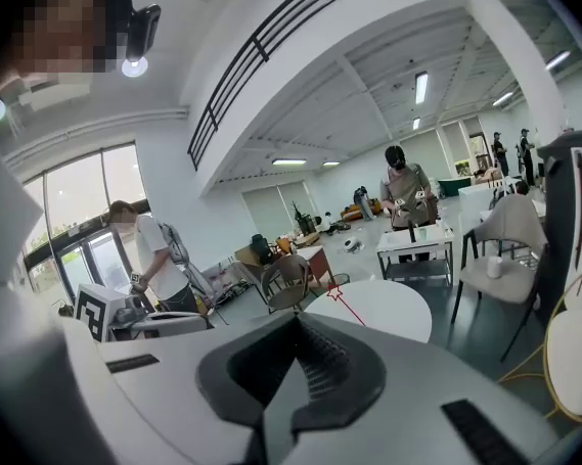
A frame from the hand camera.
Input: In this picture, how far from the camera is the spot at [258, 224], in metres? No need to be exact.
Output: Roughly 4.85 metres.
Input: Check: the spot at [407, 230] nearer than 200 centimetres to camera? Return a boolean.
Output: True
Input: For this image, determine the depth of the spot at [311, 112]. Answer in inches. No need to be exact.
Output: Roughly 94 inches.
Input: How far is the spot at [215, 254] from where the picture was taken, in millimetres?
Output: Roughly 3736 millimetres.
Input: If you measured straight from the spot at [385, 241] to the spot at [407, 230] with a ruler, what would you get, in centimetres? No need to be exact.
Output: Roughly 32 centimetres.
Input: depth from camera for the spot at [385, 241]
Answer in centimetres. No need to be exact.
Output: Roughly 141 centimetres.
